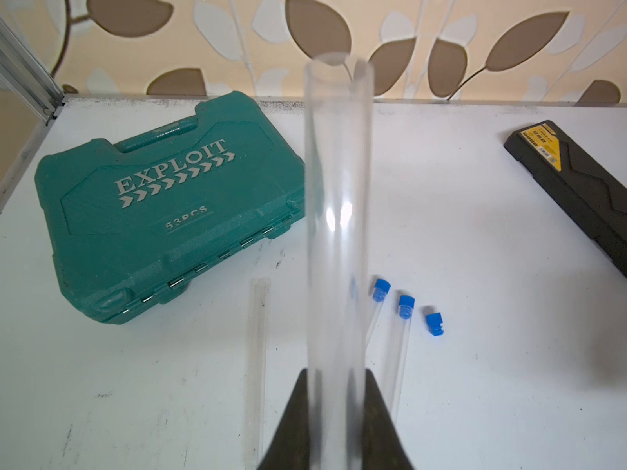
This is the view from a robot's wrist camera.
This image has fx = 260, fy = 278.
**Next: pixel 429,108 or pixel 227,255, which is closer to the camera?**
pixel 227,255

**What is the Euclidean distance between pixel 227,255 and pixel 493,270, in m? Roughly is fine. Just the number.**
0.31

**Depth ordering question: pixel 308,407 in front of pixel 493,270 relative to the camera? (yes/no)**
Yes.

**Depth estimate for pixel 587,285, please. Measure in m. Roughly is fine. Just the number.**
0.29

